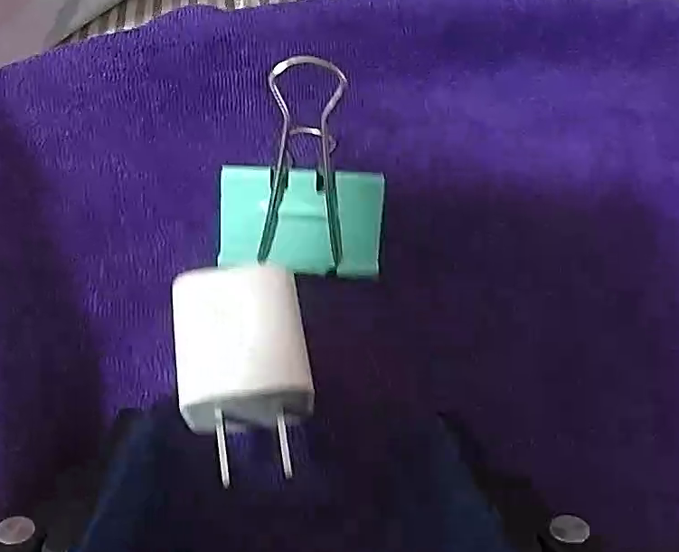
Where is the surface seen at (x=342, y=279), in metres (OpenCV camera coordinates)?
(0.001, 0.001, 0.142)

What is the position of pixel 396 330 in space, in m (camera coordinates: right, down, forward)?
(0.014, 0.013, 0.136)

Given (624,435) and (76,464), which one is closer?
(76,464)

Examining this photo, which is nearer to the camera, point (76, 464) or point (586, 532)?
point (586, 532)

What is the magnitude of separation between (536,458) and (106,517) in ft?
0.315

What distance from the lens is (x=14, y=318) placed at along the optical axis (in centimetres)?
10.9

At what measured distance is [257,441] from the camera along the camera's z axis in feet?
0.392

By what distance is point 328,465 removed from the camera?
0.118m

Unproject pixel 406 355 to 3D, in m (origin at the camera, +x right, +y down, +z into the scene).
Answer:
(0.016, 0.019, 0.134)

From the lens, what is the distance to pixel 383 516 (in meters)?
0.113

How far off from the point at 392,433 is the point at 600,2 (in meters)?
0.177

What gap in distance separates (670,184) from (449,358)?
0.376 ft

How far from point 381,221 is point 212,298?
6.0 cm

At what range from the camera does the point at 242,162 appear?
158 mm

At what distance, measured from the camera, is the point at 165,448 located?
11.7 cm

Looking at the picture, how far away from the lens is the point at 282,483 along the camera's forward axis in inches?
4.54

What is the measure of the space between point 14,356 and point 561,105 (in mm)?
191

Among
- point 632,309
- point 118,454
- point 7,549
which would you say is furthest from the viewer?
point 632,309

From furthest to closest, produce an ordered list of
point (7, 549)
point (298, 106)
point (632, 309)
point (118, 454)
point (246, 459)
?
point (298, 106) → point (632, 309) → point (246, 459) → point (118, 454) → point (7, 549)

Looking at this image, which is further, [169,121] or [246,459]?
[169,121]

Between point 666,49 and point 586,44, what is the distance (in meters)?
0.048

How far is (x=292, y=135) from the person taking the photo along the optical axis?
16.4cm

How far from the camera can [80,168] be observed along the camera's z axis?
0.141m
